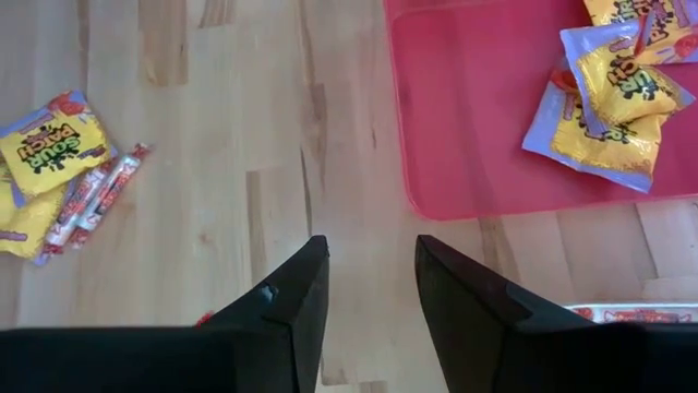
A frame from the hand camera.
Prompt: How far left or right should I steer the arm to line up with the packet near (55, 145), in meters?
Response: Around 0.230 meters left.

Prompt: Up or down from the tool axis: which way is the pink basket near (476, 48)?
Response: Shift up.

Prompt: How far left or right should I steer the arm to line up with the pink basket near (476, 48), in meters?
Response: Around 0.089 meters right.

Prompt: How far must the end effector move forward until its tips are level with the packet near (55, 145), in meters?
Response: 0.162 meters or so.

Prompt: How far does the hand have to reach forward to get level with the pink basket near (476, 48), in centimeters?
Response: That'd be 20.1 centimeters.

